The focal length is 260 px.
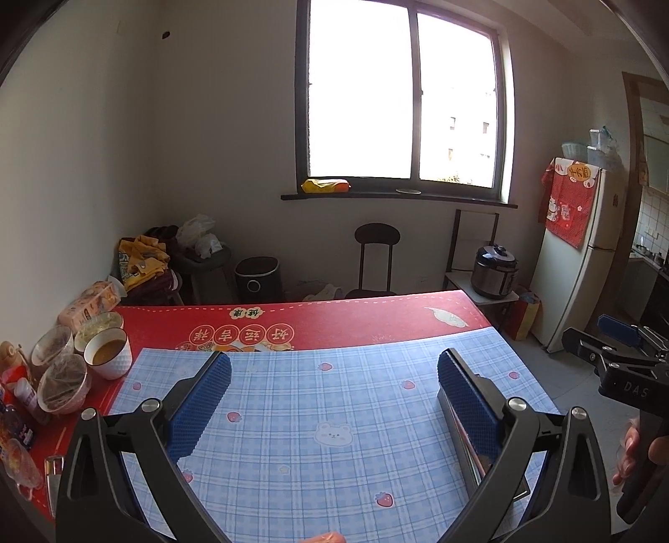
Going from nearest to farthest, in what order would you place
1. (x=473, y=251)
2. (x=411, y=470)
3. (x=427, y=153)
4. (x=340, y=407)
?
(x=411, y=470) → (x=340, y=407) → (x=427, y=153) → (x=473, y=251)

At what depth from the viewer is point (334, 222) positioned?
4.561 ft

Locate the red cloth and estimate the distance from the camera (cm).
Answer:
(335,326), 66.8 cm

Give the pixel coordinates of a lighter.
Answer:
[52,472]

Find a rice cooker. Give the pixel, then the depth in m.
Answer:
(494, 272), 1.216 m

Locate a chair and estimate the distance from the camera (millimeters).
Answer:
(378,234), 1360 millimeters

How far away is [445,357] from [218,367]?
102 mm

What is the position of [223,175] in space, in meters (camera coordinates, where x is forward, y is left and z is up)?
(1.210, 0.579, 0.548)

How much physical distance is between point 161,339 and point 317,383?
18.01 inches

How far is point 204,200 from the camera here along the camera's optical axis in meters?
1.250

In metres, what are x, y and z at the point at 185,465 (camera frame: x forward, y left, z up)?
(0.299, 0.254, -0.324)

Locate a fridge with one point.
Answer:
(586, 251)

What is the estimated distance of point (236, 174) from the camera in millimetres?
1220

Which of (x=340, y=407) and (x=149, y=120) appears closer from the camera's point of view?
(x=340, y=407)

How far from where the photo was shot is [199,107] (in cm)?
101.8

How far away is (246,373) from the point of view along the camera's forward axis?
1.690 feet

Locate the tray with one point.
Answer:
(464, 443)

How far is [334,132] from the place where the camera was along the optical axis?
4.298 ft

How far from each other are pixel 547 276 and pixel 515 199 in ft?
1.982

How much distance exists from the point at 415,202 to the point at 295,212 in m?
0.683

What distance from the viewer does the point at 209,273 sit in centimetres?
133.5

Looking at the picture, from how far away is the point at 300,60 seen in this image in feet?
3.424

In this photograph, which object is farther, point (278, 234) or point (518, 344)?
point (518, 344)
